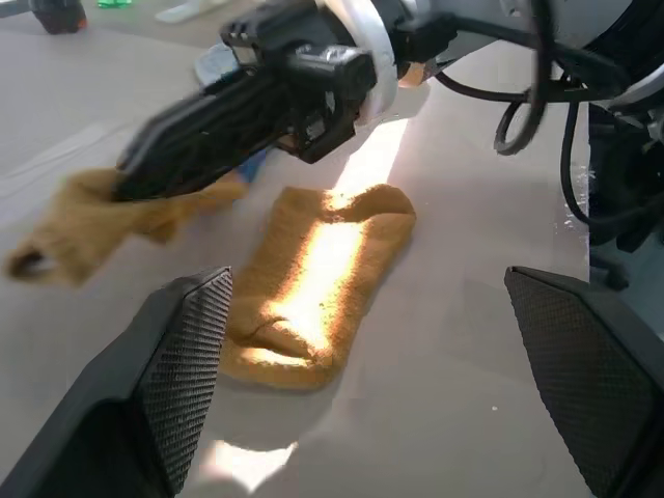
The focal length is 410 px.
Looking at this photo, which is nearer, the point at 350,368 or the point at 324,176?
the point at 350,368

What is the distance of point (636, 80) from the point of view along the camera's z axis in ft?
0.685

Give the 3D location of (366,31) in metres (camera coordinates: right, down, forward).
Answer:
(0.012, -0.081, 0.149)

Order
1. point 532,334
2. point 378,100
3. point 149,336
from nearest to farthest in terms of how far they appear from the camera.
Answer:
point 149,336, point 532,334, point 378,100

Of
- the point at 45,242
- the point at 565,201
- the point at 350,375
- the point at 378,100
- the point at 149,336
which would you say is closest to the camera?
the point at 149,336

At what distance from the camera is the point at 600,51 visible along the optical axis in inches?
7.69

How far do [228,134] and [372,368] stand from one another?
0.439ft

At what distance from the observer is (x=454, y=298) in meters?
0.245

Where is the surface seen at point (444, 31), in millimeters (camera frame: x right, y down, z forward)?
(45, -90, 166)

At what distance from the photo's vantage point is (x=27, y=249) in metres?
0.142

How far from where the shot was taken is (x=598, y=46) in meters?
0.194

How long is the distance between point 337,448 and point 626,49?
0.231 metres

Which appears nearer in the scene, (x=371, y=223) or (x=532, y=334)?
(x=532, y=334)

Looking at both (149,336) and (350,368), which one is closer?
(149,336)

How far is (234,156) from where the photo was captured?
150 millimetres

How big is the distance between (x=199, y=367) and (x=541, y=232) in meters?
0.270

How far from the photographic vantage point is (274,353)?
0.208 m

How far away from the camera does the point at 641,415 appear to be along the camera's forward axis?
0.197 ft

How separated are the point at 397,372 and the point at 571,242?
163 millimetres

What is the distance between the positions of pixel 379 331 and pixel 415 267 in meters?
0.056

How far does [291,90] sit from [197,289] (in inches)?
3.87

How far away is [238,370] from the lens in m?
0.205

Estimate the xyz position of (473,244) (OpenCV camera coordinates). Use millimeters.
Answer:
(95, -6, 278)
